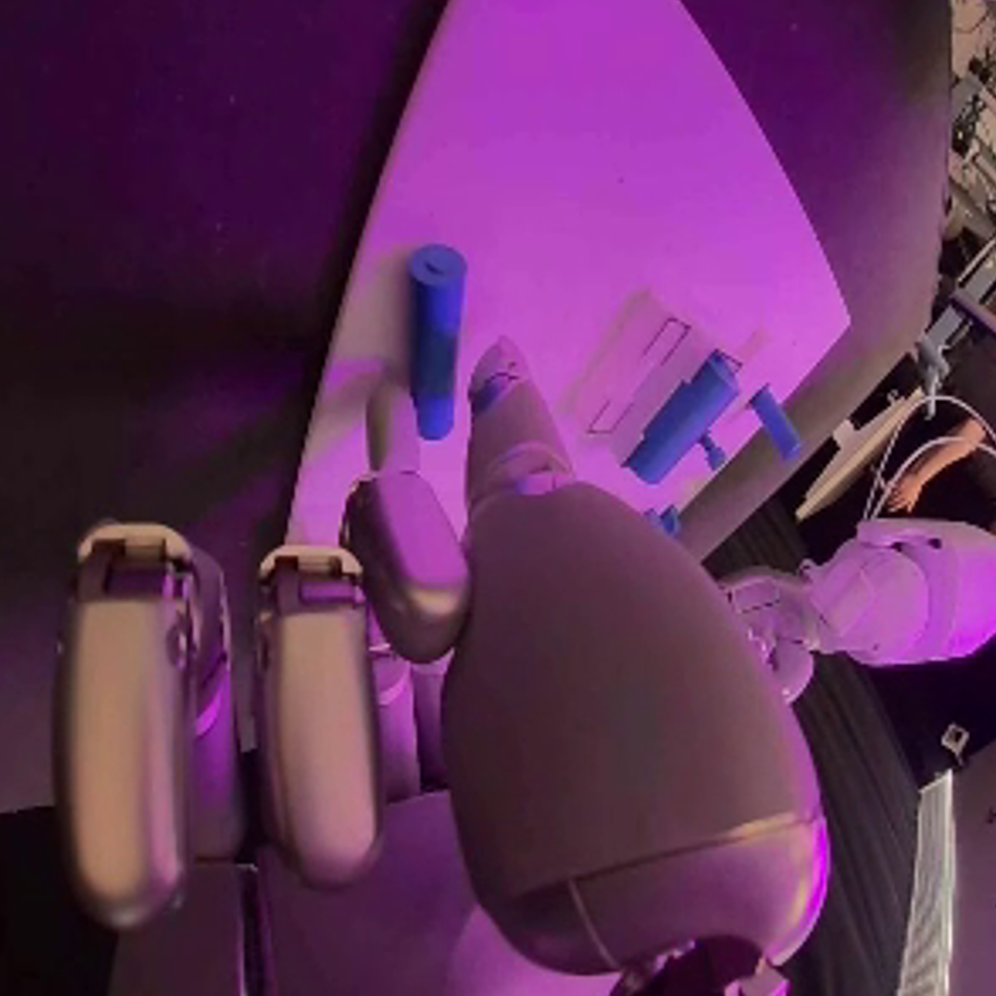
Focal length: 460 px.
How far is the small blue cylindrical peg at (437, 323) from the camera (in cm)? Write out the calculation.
Real size ≈ 5.0 cm
Opposite edges: (437, 245), (437, 438)
Apparent size = 438 - 245 = 193 px
Distance = focal length · real size / apparent size = 460 · 5.0 / 193 = 11.9 cm
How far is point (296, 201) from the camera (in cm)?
8.9
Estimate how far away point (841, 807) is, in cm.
142.5
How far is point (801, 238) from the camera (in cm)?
18.2
